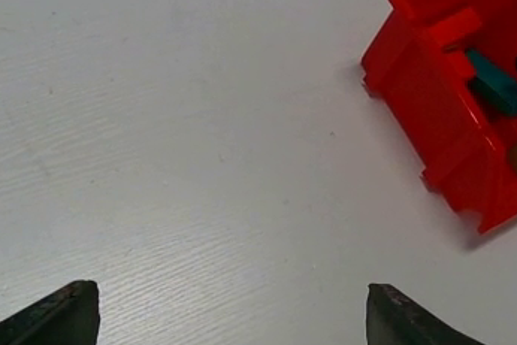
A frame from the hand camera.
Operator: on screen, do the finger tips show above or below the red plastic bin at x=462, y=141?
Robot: below
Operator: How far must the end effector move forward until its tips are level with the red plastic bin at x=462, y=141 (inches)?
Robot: 8.6 in
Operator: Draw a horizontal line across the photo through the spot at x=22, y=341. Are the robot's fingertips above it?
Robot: yes
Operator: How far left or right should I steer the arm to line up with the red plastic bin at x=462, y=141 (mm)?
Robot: 149 mm right
